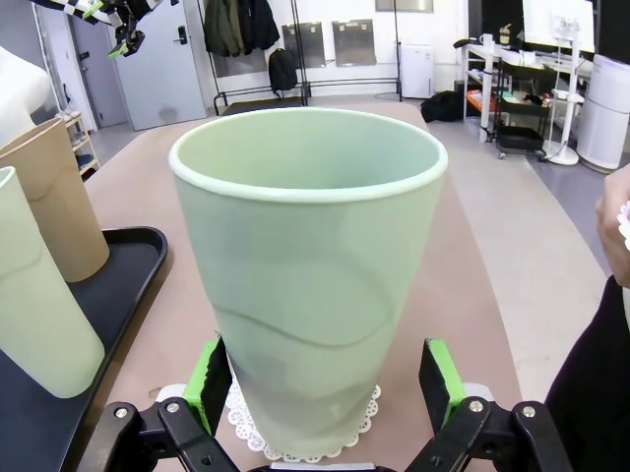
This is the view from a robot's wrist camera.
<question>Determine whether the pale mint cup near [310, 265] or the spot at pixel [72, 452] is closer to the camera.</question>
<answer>That's the pale mint cup near [310, 265].</answer>
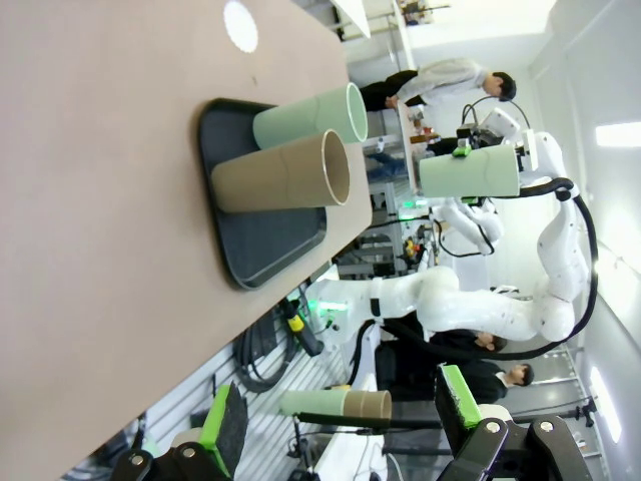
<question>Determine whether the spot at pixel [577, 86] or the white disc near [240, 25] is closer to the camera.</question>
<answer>That's the white disc near [240, 25].</answer>
